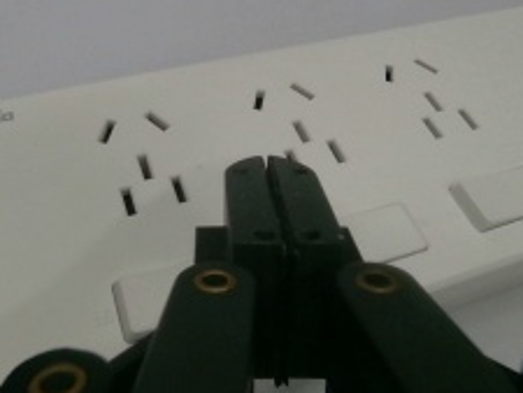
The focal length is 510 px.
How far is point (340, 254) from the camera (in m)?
0.078
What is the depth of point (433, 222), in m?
0.124
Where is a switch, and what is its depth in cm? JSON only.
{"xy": [505, 196], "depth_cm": 13.0}
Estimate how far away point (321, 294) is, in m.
0.078
